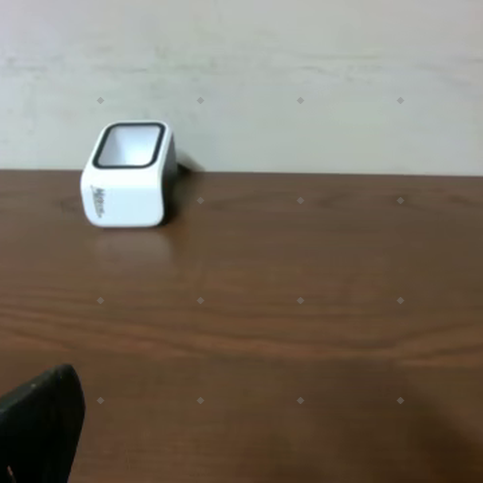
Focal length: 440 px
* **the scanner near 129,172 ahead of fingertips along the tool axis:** 14.7 inches
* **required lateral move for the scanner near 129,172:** left
